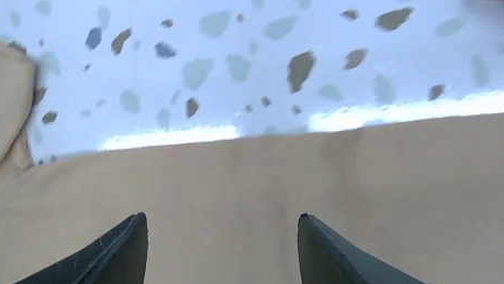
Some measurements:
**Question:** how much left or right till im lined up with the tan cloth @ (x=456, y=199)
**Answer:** 5.1 inches right.

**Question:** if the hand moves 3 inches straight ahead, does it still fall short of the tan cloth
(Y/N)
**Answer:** N.

